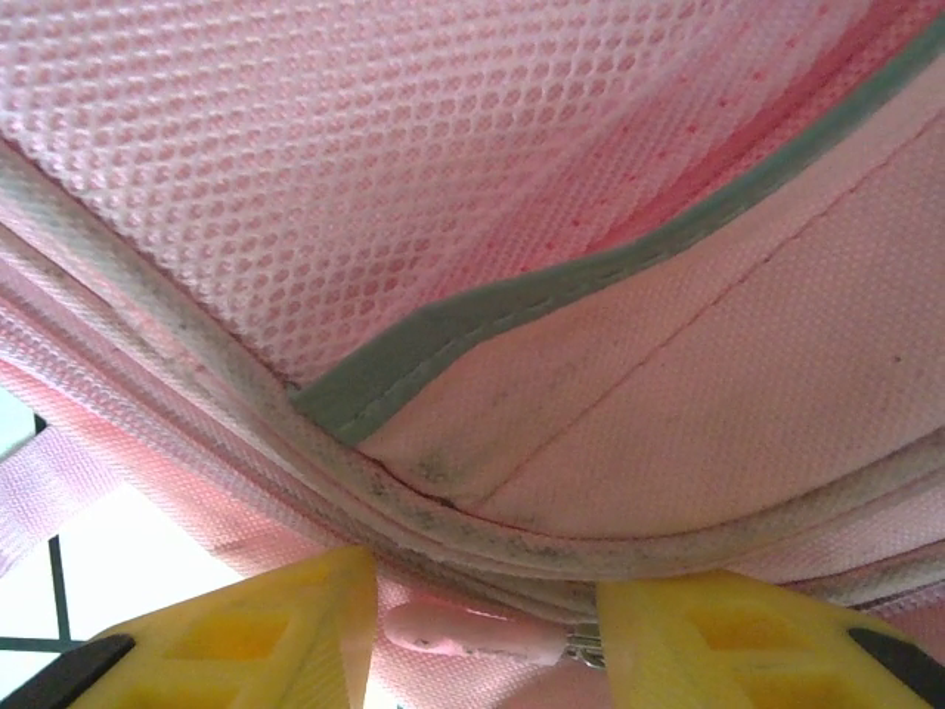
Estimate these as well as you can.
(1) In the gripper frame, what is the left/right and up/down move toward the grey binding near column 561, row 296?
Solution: Right: 0.009 metres, up: 0.046 metres
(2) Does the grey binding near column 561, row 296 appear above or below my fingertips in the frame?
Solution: Above
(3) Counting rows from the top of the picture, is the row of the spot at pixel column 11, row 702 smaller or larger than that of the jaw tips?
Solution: Larger
